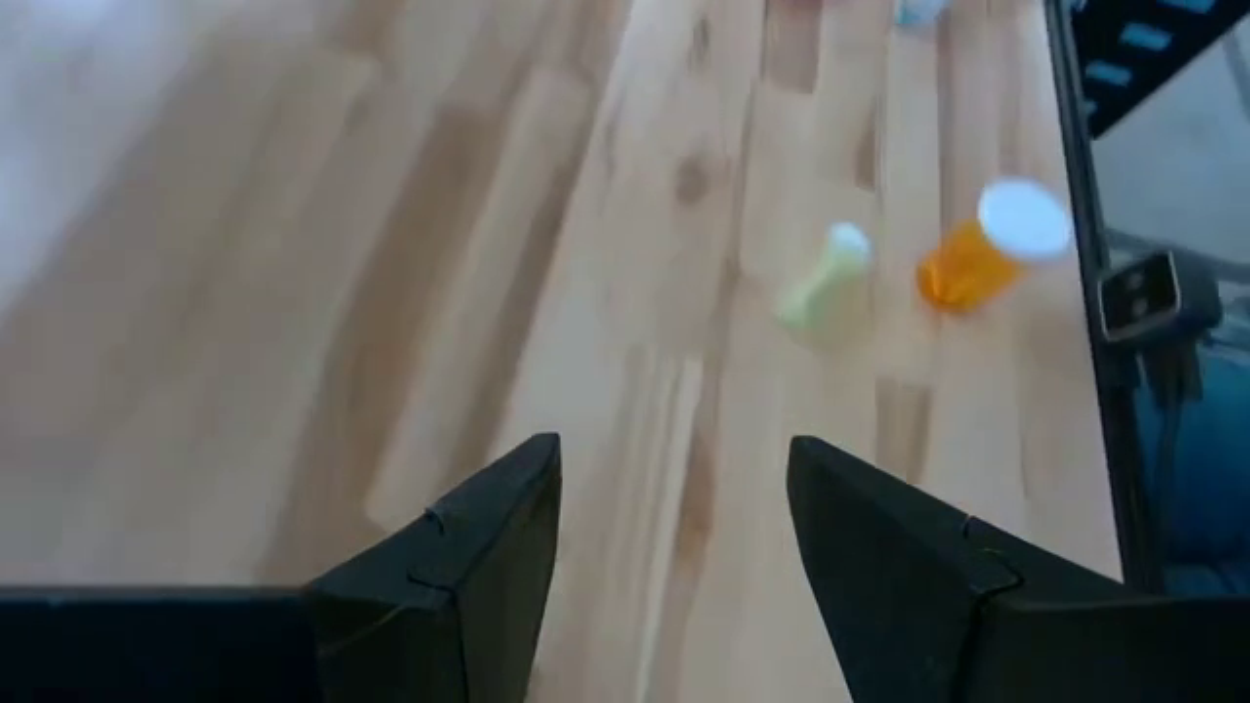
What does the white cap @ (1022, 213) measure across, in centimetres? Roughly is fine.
5 cm

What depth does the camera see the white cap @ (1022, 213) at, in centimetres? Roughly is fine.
31 cm

